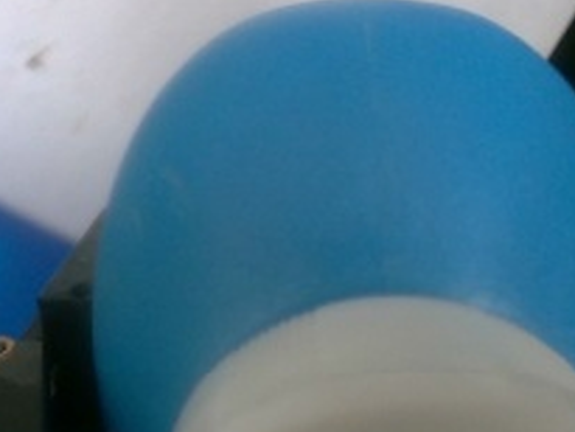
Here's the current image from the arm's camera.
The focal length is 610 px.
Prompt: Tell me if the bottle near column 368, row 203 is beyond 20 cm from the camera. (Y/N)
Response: N

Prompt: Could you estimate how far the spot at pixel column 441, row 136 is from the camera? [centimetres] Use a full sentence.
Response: Looking through the camera, the spot at pixel column 441, row 136 is about 8.0 cm away.

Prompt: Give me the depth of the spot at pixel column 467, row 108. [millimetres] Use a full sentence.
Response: From the lens, the spot at pixel column 467, row 108 is about 83 mm away.

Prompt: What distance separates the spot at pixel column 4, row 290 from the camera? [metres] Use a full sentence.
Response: Seen from the camera, the spot at pixel column 4, row 290 lies at a depth of 0.277 m.

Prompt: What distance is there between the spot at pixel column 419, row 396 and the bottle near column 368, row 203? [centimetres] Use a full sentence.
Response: A straight line from the spot at pixel column 419, row 396 to the bottle near column 368, row 203 would be 2.8 cm long.

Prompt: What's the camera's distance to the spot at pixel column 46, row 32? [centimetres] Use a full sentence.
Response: The spot at pixel column 46, row 32 has a depth from the camera of 33.5 cm.

